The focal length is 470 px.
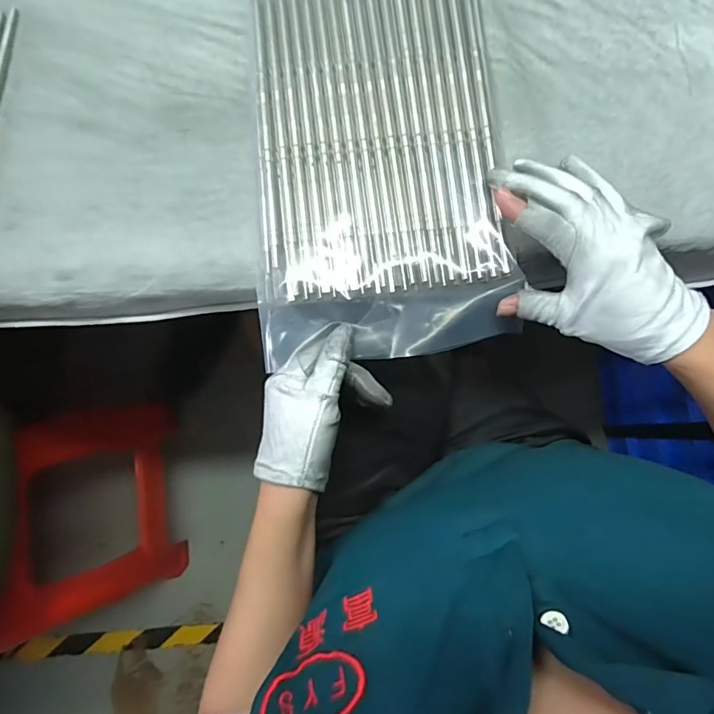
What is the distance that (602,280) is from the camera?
0.277m

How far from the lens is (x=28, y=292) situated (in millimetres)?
351

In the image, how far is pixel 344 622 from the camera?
0.739ft

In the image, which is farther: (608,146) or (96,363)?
(96,363)

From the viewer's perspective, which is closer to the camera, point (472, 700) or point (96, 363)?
point (472, 700)

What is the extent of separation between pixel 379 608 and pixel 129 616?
1039 mm

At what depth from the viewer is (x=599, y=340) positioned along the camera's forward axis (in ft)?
0.989

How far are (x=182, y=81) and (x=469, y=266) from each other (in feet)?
0.894

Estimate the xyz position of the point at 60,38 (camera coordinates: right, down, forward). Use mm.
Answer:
(-239, -259, 385)

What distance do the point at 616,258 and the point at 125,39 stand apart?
16.18 inches

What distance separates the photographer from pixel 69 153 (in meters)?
0.364

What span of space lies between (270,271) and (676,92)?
33.8cm

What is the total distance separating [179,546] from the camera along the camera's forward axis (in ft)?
3.457

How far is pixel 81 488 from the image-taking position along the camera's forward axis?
2.886 ft

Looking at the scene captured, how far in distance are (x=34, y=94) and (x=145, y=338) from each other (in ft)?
2.046

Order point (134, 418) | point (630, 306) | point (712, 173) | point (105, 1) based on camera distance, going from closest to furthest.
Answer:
point (630, 306) < point (712, 173) < point (105, 1) < point (134, 418)

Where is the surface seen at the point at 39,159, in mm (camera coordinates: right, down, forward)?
(-241, -151, 366)

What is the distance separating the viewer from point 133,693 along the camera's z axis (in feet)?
3.372

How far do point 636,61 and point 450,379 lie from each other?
29.5cm

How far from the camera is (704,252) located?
0.334 m

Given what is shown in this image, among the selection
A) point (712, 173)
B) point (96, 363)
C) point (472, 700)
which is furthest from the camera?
point (96, 363)

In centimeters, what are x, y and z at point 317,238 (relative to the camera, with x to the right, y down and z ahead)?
(-2.7, -8.3, 33.0)
